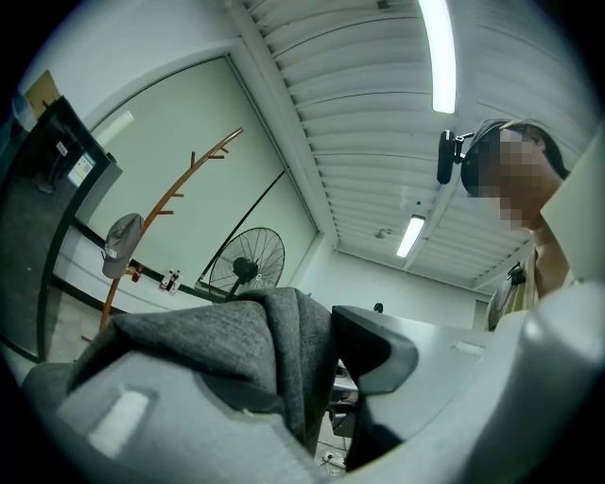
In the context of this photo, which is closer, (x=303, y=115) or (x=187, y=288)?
(x=187, y=288)

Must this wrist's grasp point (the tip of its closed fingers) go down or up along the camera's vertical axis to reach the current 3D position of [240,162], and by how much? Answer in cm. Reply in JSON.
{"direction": "up", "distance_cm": 99.4}

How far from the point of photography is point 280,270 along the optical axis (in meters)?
1.15

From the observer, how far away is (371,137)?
143.3cm

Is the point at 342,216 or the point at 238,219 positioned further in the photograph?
the point at 342,216

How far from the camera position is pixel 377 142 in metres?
1.45

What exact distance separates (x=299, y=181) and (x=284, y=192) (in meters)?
0.35

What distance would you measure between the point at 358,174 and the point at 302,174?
0.89 meters

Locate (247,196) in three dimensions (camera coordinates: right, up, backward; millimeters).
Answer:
(-732, 570, -1713)

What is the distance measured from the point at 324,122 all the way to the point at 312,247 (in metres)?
2.49

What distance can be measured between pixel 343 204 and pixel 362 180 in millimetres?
749

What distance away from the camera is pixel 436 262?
2.50 metres

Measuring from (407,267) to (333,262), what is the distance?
79.18 inches

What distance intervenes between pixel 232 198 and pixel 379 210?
2360 millimetres

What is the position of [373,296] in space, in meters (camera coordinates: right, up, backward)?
(1.746, -1.407, -3.230)

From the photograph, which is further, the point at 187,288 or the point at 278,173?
the point at 278,173

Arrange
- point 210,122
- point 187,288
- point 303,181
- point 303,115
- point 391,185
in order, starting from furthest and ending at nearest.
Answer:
point 303,181
point 391,185
point 303,115
point 187,288
point 210,122

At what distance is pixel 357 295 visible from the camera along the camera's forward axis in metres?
3.38

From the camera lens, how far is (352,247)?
398.1 cm

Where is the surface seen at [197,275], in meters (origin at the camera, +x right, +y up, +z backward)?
(-1.233, -0.406, -1.390)

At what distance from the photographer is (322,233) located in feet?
11.39

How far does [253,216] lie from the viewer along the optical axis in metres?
1.88

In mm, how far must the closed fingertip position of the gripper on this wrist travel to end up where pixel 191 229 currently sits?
1647

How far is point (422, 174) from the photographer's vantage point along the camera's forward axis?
1.43 metres

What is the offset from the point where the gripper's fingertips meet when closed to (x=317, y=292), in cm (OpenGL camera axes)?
(34.6, -137.6, -363.6)

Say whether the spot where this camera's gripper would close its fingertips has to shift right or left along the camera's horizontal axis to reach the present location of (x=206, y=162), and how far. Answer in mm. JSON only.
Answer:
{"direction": "left", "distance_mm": 1010}

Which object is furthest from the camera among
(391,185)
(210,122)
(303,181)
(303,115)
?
(303,181)
